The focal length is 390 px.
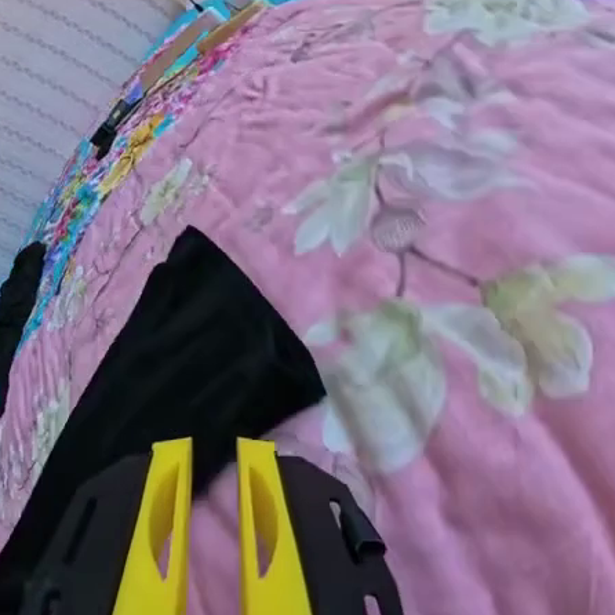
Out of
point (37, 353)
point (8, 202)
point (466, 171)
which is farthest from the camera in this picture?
point (8, 202)

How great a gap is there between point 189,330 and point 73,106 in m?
1.366

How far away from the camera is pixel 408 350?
0.180 m

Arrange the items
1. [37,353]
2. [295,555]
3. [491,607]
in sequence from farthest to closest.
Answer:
[37,353]
[491,607]
[295,555]

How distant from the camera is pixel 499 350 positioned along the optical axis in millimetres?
153

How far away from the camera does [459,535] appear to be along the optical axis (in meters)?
0.125

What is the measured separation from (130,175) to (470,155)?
1.942ft

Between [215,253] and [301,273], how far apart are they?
0.324ft

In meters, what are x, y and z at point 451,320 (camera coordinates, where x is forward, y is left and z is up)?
(0.174, -0.065, -0.003)

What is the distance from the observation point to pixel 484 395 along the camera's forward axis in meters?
0.148

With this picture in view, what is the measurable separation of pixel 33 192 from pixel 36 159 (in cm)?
14.2

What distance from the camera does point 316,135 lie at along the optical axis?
327 mm

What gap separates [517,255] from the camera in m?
0.167

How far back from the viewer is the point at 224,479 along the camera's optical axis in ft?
0.682

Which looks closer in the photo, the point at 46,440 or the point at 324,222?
the point at 324,222

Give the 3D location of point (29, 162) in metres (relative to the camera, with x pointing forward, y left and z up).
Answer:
(1.191, 0.960, 0.628)

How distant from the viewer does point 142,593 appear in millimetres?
52

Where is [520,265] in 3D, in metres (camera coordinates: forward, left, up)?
(0.164, -0.093, 0.024)

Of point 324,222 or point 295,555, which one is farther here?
point 324,222

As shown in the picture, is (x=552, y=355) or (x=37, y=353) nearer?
(x=552, y=355)

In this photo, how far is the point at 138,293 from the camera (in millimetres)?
399
